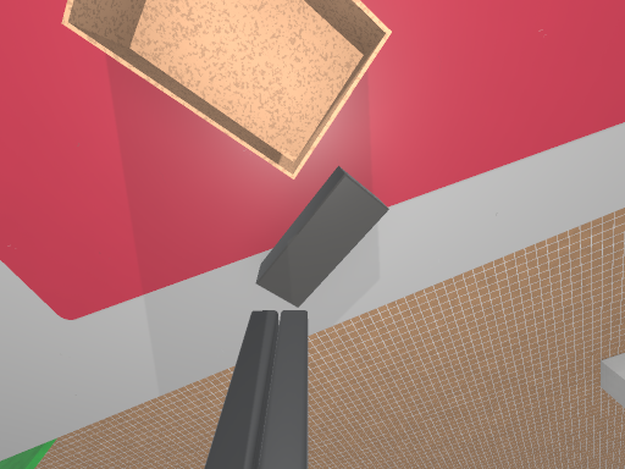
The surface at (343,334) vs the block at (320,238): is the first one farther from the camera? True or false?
True
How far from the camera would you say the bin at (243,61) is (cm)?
17.5 cm
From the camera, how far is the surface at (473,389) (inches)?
67.2 in
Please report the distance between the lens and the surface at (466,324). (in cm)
145.9 cm
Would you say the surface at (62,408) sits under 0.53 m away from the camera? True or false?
True
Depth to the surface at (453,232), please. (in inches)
9.6 in
